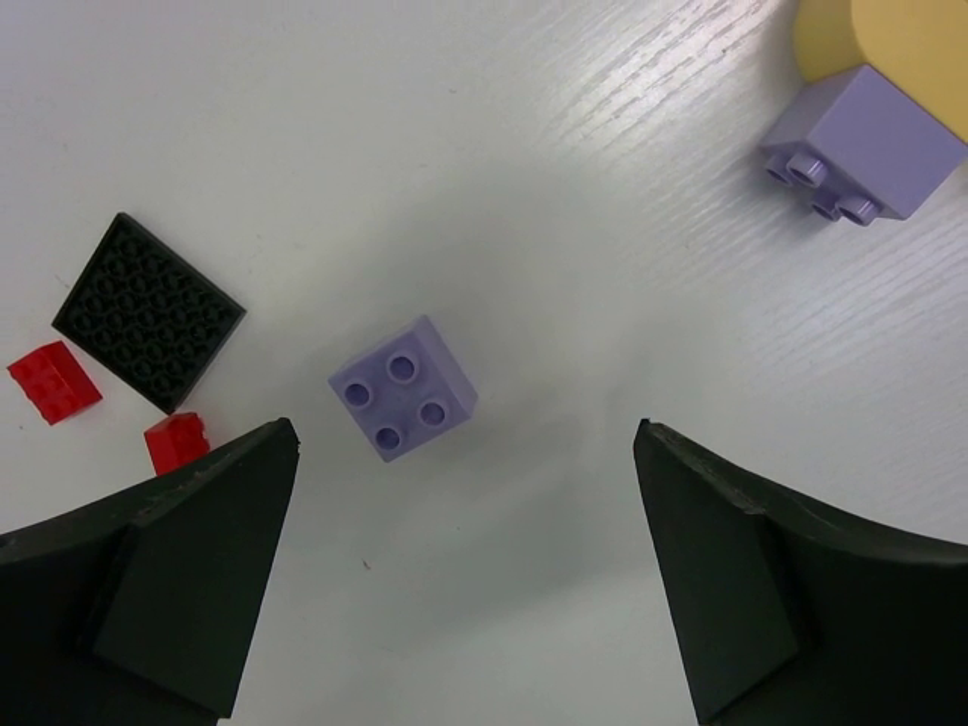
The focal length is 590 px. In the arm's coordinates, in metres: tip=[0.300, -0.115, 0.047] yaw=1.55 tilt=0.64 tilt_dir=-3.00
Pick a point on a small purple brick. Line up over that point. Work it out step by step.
Small purple brick: at (404, 392)
Going straight down, the gripper lands at: (478, 401)
Offset right in the picture ≈ -0.020 m
Offset up in the picture ≈ 0.006 m
Picture right, in the arm's axes = (cos(yaw), sin(yaw)) = (cos(1.55), sin(1.55)) = (0.021, 1.000)
Picture up, in the arm's axes = (-sin(yaw), cos(yaw)) = (-1.000, 0.021)
Move = offset right * picture right + offset up * picture up = -0.020 * (0.021, 1.000) + 0.006 * (-1.000, 0.021) = (-0.006, -0.020) m
Target = tip + move = (0.300, -0.115) + (-0.006, -0.020) = (0.294, -0.135) m
Distance to move = sqrt((-0.006)^2 + (-0.020)^2) = 0.021 m
Lined up before moving (within 0.02 m)? 0.021 >= 0.02, so no
